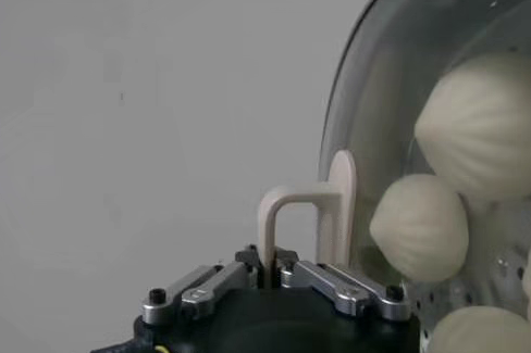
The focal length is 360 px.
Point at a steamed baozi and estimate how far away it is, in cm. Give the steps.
Pixel: (418, 228)
Edge pixels: (419, 175), (419, 280)
Size in pixels = 280 − 175 = 105 px
True size ≈ 7.4 cm
Distance from the camera = focal length × true size / size in pixels = 360 × 7.4 / 105 = 25.4 cm
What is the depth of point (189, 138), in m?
0.50
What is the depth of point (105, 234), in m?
0.52
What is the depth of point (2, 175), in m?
0.50
